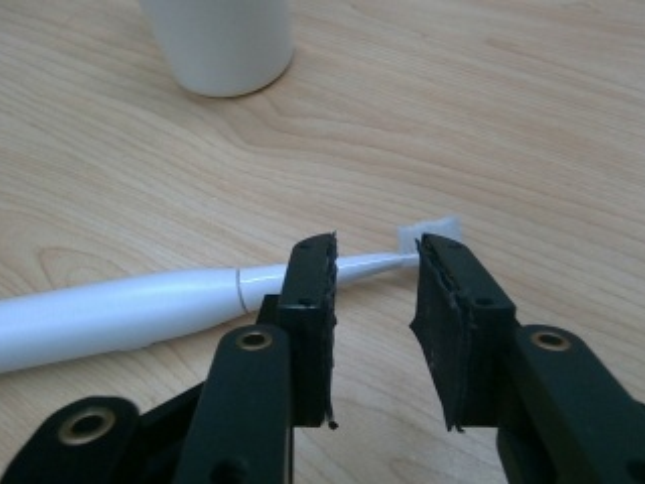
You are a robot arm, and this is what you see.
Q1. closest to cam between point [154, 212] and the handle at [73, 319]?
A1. The handle at [73, 319]

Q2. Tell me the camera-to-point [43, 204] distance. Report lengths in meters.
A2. About 0.208 meters

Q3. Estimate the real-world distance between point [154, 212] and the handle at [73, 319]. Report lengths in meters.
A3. About 0.063 meters

